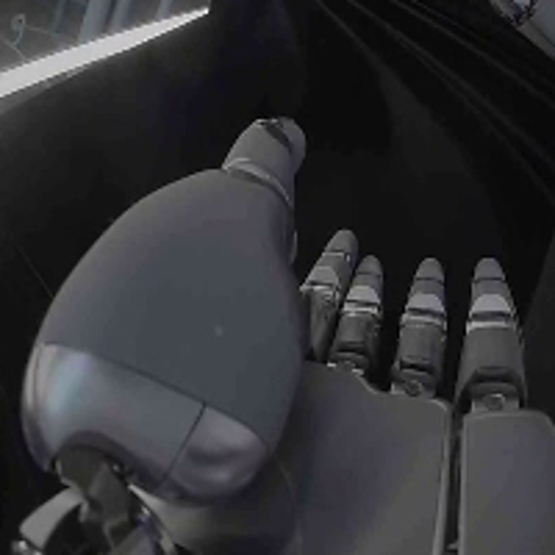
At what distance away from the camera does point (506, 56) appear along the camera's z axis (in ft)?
2.91

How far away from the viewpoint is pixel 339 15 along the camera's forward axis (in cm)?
103.8

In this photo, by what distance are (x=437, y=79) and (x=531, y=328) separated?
83.3cm

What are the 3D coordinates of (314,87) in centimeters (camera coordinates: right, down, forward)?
(11.0, -42.5, 102.1)

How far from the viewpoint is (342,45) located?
101.9 cm

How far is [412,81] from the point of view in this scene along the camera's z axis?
94.7 centimetres

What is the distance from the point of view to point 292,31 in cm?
107.6

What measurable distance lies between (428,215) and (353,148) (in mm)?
238

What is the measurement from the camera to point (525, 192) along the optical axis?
33.05 inches

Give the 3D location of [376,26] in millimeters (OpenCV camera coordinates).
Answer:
(302, -576, 998)

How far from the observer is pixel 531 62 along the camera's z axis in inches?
34.10

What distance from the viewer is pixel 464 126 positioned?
0.90m

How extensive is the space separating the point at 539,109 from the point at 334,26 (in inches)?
24.96

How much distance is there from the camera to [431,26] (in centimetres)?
95.1

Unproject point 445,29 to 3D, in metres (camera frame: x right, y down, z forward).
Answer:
(0.499, -0.541, 0.938)

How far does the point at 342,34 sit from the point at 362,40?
64 mm
